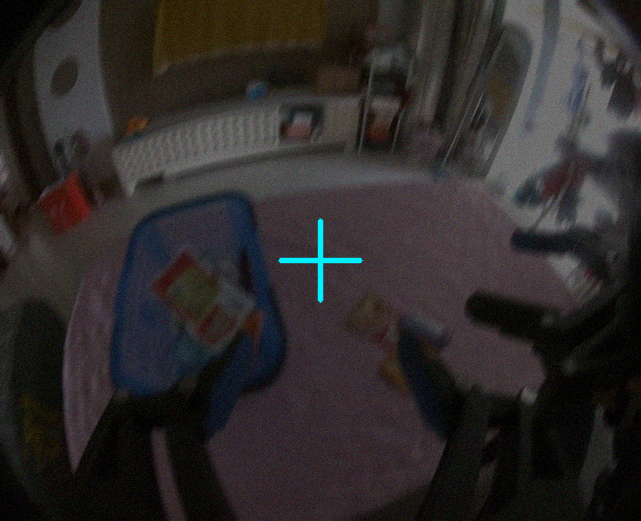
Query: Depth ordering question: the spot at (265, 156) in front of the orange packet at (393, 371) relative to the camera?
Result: no
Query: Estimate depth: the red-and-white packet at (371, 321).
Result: The depth is 341 millimeters.
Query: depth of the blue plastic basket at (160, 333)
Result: The depth is 265 millimeters.
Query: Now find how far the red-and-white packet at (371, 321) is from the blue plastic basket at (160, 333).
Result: I get 294 millimeters.
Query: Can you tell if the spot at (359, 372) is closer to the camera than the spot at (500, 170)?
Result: yes
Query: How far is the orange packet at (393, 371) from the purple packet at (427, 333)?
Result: I'd say 75 millimeters.
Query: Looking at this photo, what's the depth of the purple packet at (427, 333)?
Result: Approximately 320 millimeters.
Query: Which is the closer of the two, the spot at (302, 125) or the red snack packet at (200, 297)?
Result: The red snack packet at (200, 297).
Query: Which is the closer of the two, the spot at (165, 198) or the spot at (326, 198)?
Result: The spot at (326, 198).
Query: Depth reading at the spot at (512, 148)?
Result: I'd say 1286 millimeters.
